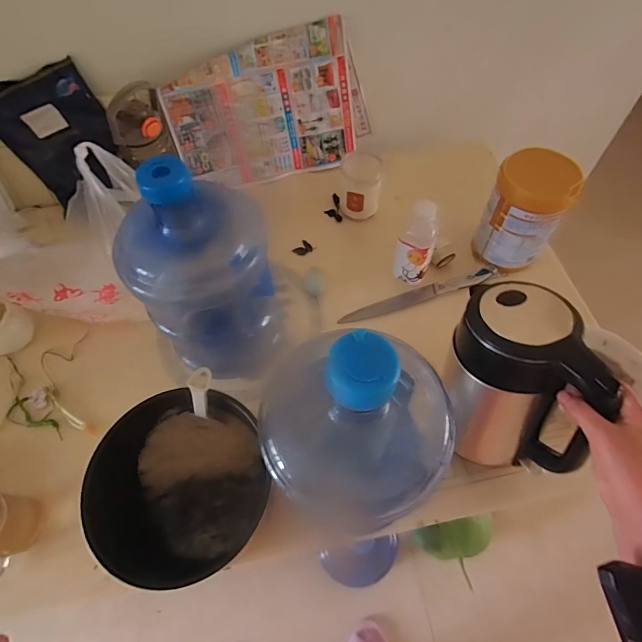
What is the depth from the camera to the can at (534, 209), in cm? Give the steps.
Opposite edges: (556, 151), (497, 269)
Actual size parallel to the image plane ≈ 24.1 cm
Size in the image = √((556 - 497)² + (269 - 151)²) = 132 px
Focal length ≈ 410 px
Distance from the camera = focal length · actual size / size in the image = 410 · 24.1 / 132 = 74.9 cm
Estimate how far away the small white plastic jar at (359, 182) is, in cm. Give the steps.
Opposite edges: (362, 152), (360, 221)
Actual size parallel to the image plane ≈ 14.4 cm
Size in the image = √((362 - 360)² + (221 - 152)²) = 69 px
Distance from the camera = focal length · actual size / size in the image = 410 · 14.4 / 69 = 85.6 cm
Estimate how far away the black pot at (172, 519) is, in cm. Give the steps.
Opposite edges: (174, 388), (174, 590)
Actual size parallel to the image plane ≈ 28.5 cm
Size in the image = 590 - 388 = 202 px
Distance from the camera = focal length · actual size / size in the image = 410 · 28.5 / 202 = 57.8 cm
